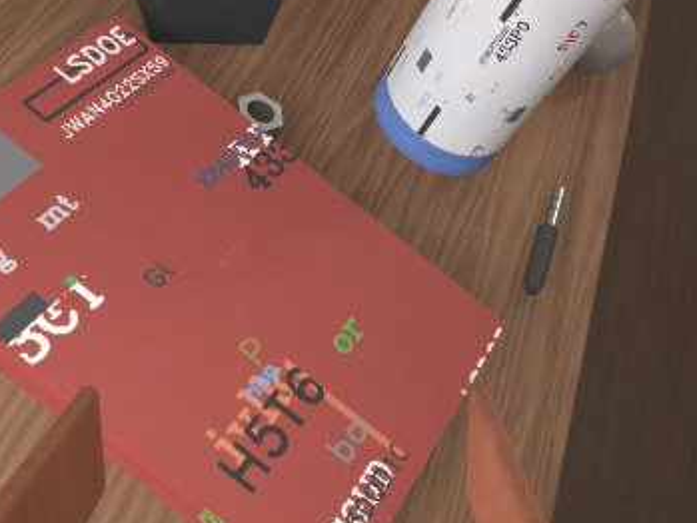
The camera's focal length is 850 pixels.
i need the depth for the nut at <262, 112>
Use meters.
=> 0.376
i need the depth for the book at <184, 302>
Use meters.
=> 0.295
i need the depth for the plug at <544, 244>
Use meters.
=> 0.396
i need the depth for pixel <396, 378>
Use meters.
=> 0.313
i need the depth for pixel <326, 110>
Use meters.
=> 0.399
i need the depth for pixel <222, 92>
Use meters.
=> 0.379
